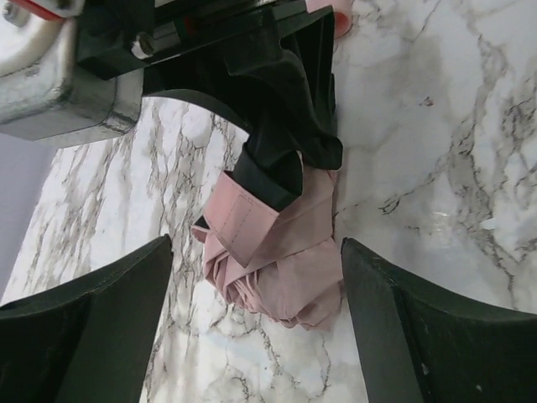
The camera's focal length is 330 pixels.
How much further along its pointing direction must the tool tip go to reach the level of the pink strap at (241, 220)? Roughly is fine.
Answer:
About 2 cm along the axis.
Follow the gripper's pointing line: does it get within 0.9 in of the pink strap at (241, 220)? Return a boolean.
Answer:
true
